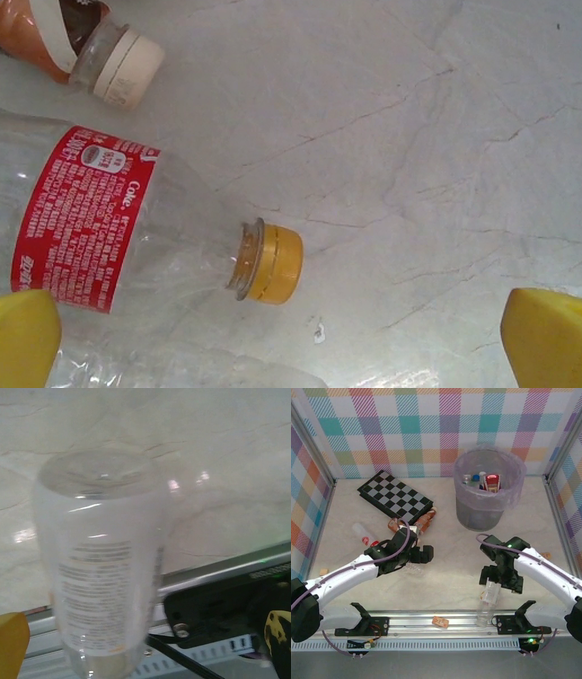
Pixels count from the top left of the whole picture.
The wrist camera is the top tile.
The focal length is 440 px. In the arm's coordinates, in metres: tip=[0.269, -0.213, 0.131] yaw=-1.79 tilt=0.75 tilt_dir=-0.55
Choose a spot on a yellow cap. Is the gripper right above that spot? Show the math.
Yellow cap: pixel (272, 262)
Where the gripper would land: (219, 289)
Gap right in the picture ≈ 0.017 m
Gap up in the picture ≈ 0.010 m
Picture right, in the arm's axes = (cos(yaw), sin(yaw)) = (cos(-1.79), sin(-1.79)) = (-0.217, -0.976)
Picture up, in the arm's axes = (-sin(yaw), cos(yaw)) = (0.976, -0.217)
Move = gap right · picture right + gap up · picture up = 0.017 · (-0.217, -0.976) + 0.010 · (0.976, -0.217) = (0.006, -0.019) m
Target = tip + move = (0.269, -0.213) + (0.006, -0.019) = (0.275, -0.232) m
Distance to move = √(0.006² + (-0.019)²) = 0.01992 m
Lined up (within 0.02 m)? 0.01992 < 0.02, so yes
